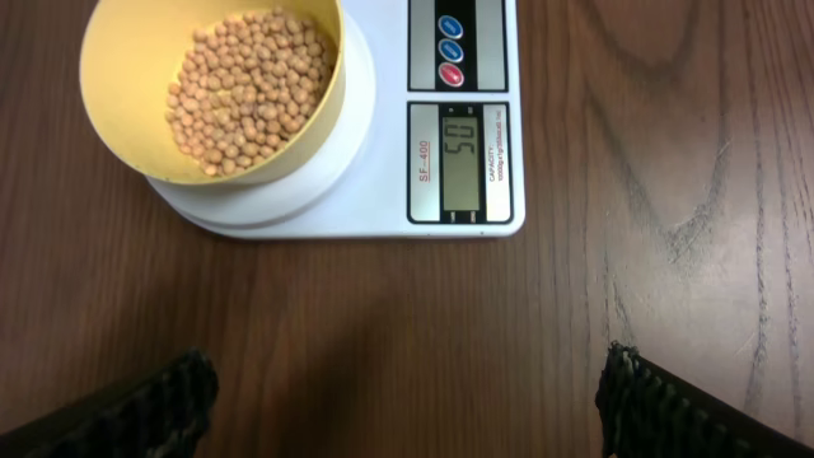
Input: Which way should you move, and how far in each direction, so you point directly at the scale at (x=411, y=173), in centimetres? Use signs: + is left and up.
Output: [-0.1, 0.3]
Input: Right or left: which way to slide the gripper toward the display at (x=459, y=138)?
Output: right
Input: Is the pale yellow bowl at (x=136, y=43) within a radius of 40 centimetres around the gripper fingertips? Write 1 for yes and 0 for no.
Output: 1
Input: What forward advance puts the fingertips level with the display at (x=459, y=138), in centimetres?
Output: 14.8
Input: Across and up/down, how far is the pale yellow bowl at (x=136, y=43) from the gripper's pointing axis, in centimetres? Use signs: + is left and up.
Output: [13.1, 6.6]
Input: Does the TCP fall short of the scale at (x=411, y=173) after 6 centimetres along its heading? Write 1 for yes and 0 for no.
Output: 1
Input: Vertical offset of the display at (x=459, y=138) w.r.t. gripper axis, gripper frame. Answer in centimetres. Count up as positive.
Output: 1.9
